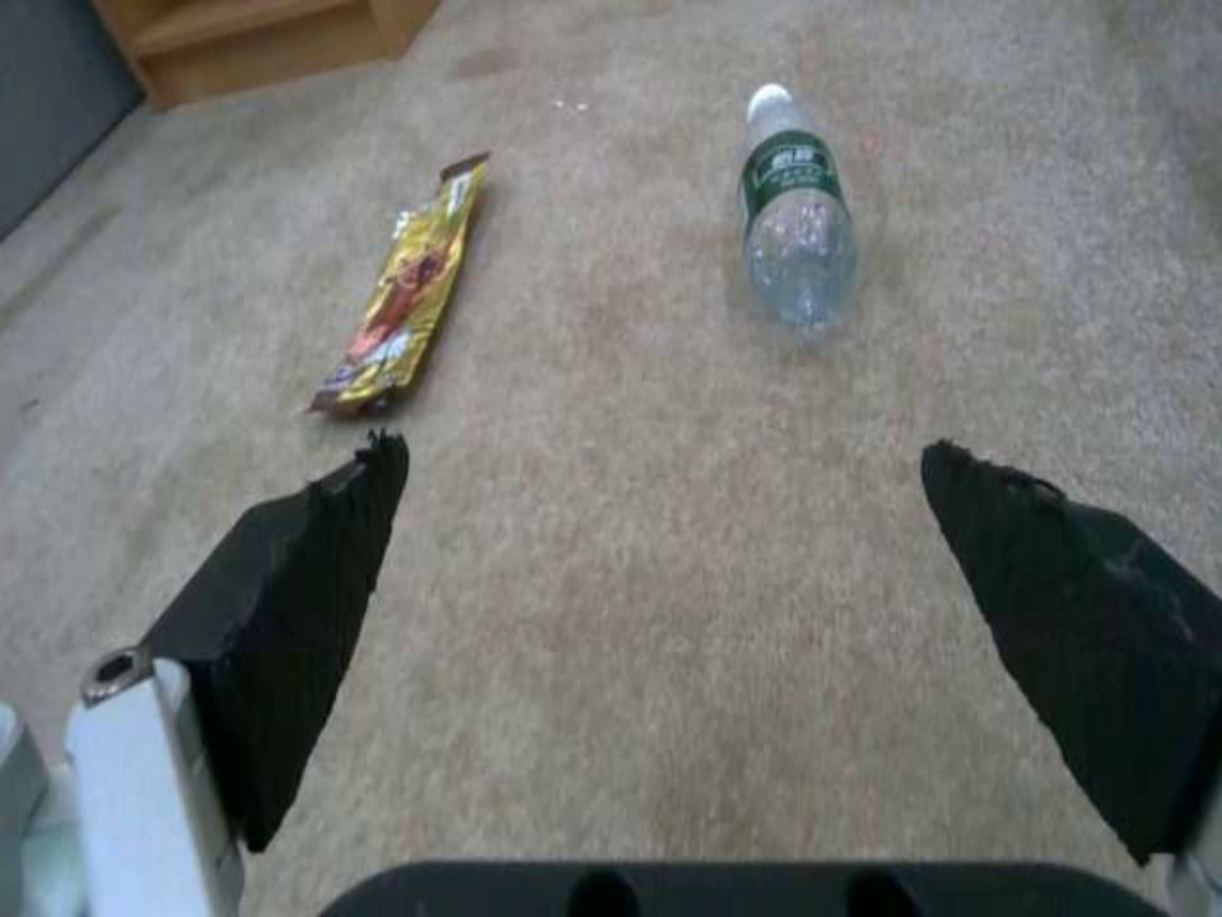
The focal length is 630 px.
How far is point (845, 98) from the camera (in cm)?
47.6
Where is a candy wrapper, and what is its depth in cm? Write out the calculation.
Position in the image: (404, 296)
Opposite edges: (354, 411), (472, 156)
Size in pixels = √((472 - 354)² + (411 - 156)²) = 281 px
Physical size ≈ 20.5 cm
Depth = focal length × physical size / size in pixels = 630 × 20.5 / 281 = 46.0 cm
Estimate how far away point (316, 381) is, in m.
0.44
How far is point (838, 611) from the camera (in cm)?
26.3
